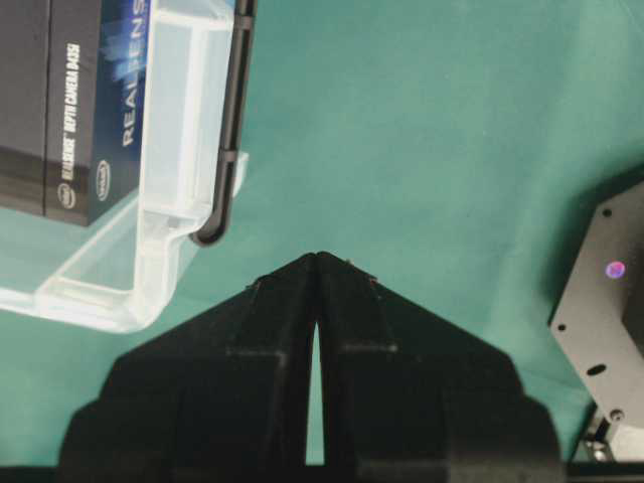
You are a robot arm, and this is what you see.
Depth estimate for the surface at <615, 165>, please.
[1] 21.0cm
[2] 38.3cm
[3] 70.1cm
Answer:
[2] 38.3cm
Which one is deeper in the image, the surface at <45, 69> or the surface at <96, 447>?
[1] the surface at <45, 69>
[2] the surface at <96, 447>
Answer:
[1] the surface at <45, 69>
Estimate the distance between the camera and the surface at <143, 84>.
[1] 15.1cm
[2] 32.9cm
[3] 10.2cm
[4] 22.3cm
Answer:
[2] 32.9cm
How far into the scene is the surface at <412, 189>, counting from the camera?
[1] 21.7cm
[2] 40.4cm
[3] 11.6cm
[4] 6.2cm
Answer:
[2] 40.4cm
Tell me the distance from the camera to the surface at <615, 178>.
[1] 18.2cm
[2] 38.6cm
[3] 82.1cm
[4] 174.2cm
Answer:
[2] 38.6cm
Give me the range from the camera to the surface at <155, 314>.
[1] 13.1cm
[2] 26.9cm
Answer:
[2] 26.9cm
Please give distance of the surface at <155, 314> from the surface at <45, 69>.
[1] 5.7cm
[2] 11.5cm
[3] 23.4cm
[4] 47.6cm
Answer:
[2] 11.5cm
